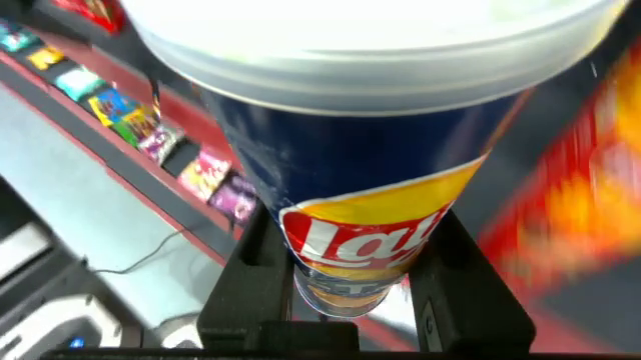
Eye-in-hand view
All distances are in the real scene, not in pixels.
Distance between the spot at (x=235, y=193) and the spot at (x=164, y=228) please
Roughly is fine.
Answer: 64 cm
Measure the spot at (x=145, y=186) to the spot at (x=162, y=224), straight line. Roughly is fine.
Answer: 17 cm
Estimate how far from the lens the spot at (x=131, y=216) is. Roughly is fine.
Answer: 133 cm
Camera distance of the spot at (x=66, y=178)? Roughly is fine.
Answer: 147 cm
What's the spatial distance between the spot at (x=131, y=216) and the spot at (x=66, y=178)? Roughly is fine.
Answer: 42 cm
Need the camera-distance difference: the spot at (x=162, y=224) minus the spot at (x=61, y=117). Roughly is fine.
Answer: -25 cm
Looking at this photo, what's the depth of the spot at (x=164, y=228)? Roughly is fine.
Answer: 128 cm
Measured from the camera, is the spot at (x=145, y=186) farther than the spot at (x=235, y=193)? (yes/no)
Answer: Yes
